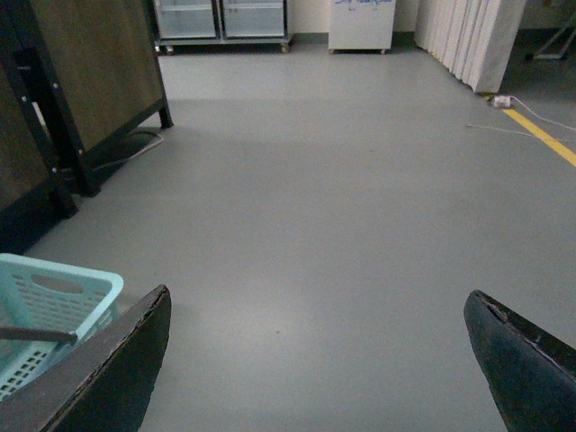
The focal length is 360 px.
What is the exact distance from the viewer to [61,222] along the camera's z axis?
105.4cm

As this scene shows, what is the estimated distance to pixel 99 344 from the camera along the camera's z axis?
74 millimetres

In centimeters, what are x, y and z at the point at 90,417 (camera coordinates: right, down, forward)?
(-3.7, 3.6, 6.6)

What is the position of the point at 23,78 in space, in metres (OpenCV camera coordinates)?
(-0.709, -0.380, 0.952)

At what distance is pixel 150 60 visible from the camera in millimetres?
1509

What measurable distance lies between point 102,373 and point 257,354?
0.648 m

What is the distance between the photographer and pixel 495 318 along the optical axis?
8.7cm

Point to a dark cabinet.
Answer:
(90,81)

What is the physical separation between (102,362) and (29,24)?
116.2cm

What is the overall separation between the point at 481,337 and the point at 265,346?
64.0 centimetres

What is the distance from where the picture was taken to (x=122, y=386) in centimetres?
7.5

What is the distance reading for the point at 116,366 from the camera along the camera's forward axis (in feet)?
0.237

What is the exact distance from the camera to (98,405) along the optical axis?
0.068 meters

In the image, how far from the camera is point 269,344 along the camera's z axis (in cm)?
69.4

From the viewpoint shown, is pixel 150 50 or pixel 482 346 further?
pixel 150 50

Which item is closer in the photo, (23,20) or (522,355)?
(522,355)

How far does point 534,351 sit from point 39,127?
1165 mm

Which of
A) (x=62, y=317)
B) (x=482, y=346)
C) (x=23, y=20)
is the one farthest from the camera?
(x=23, y=20)
